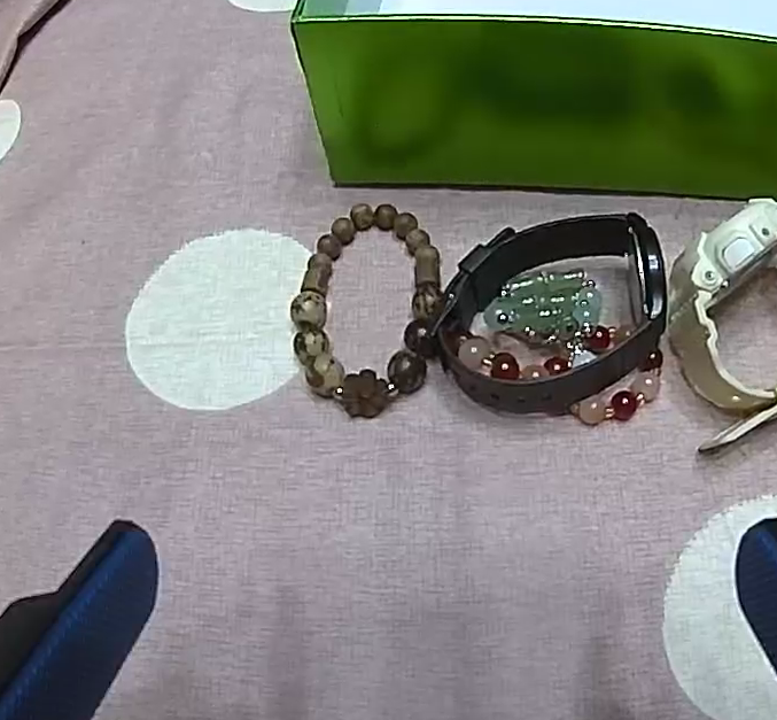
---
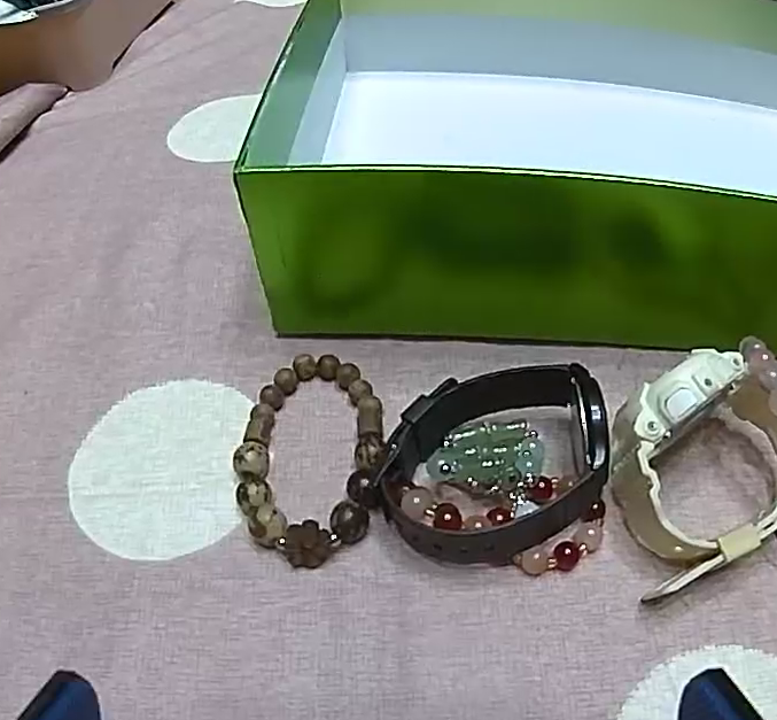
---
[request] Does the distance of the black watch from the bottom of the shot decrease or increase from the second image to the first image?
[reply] Increase.
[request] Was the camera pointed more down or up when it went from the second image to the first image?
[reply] Down.
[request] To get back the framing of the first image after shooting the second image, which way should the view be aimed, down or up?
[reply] Down.
